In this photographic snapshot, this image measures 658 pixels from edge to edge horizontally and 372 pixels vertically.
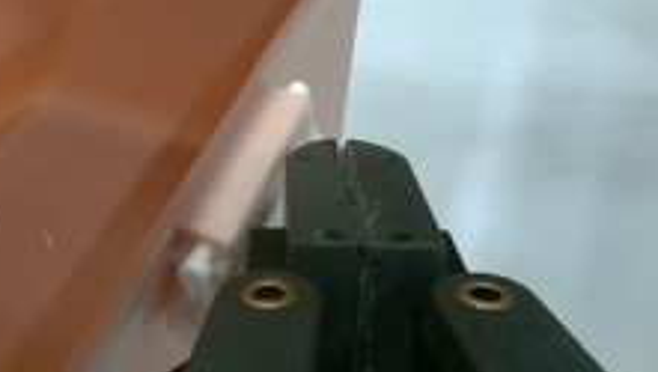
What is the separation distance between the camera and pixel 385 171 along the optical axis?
105 millimetres

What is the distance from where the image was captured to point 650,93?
306 millimetres

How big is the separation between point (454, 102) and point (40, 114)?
0.177m

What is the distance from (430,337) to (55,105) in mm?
234

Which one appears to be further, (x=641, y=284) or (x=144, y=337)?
(x=641, y=284)

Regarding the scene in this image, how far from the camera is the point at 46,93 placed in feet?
0.873

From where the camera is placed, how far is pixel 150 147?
25.7cm

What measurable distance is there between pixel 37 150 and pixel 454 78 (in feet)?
0.601

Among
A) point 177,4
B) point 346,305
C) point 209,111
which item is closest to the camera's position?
point 346,305

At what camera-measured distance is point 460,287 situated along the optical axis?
79 millimetres

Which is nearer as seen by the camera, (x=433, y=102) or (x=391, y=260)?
(x=391, y=260)

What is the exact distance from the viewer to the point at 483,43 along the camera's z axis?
31.9 cm

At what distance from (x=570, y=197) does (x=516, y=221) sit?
28 mm

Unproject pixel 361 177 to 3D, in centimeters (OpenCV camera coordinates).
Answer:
(0.5, -0.1, 10.2)

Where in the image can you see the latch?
[239, 191]

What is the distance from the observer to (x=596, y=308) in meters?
0.229

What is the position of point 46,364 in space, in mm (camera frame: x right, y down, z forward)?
(-89, 56, 196)

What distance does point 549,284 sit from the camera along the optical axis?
0.233m
